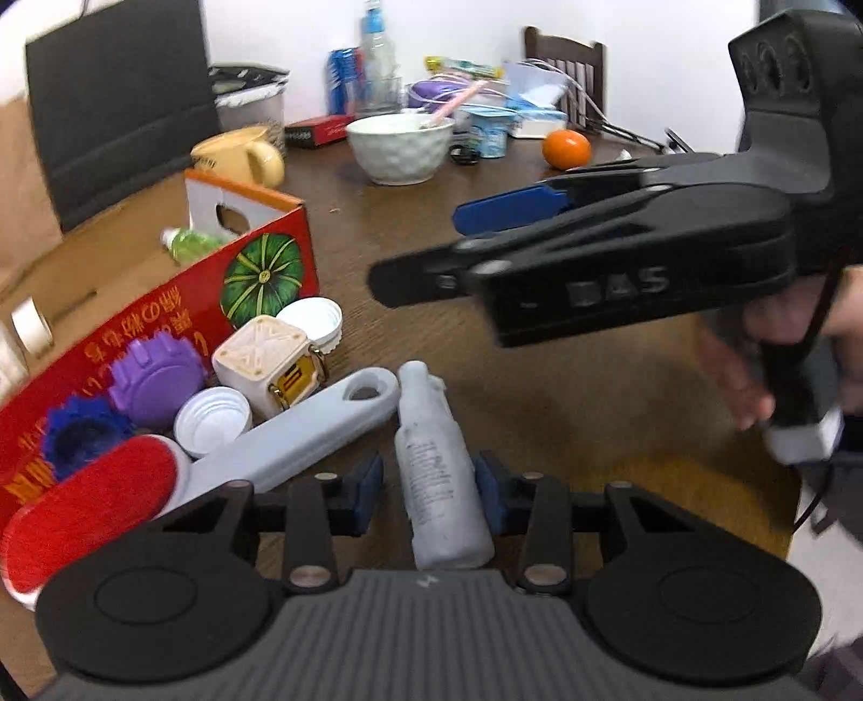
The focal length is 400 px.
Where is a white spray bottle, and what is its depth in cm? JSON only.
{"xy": [442, 497], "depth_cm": 12.4}
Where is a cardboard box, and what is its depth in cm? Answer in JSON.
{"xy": [109, 288], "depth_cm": 29.2}
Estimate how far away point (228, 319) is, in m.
0.204
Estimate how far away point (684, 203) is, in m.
0.086
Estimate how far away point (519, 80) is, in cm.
61.0
